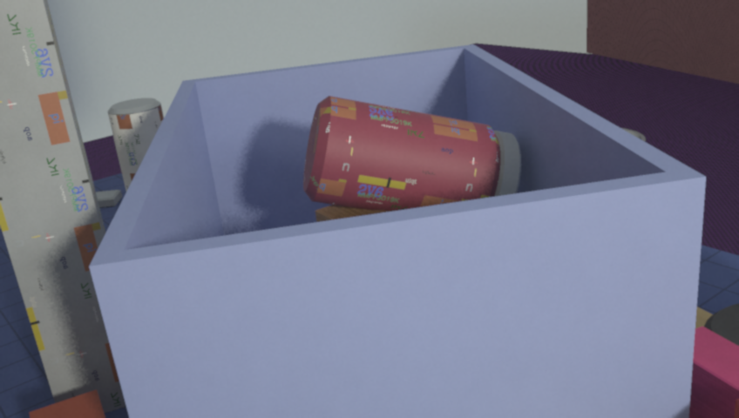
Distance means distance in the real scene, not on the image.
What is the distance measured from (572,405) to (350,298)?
0.405 feet

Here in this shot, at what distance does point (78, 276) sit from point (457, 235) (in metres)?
0.261

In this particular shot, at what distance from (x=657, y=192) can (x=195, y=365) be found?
0.212 metres

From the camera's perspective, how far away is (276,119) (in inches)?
25.97

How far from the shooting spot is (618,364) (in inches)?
13.74

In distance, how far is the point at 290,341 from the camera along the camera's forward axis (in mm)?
321

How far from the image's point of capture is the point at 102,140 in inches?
183.40

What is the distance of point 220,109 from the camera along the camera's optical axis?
65.0 cm

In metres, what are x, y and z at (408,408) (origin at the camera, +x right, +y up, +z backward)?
(0.018, -0.092, -0.342)

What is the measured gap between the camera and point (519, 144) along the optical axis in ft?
1.762

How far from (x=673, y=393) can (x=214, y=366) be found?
8.58 inches

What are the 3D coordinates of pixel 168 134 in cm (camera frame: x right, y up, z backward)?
(-12.9, 4.8, -47.9)

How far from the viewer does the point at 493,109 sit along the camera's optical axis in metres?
0.592

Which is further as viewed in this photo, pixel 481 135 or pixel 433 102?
pixel 433 102

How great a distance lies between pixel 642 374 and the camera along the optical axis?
0.353 metres

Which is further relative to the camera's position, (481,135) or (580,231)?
(481,135)

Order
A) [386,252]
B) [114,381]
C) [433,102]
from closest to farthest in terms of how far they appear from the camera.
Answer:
[386,252], [114,381], [433,102]

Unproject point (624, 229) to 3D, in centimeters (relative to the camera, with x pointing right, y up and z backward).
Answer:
(11.1, -0.9, -32.4)

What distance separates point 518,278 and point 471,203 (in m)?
0.040

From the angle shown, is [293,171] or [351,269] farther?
[293,171]

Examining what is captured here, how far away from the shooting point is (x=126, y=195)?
1.226 feet

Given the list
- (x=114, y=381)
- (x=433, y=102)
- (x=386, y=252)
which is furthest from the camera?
(x=433, y=102)

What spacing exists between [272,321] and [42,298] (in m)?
0.209
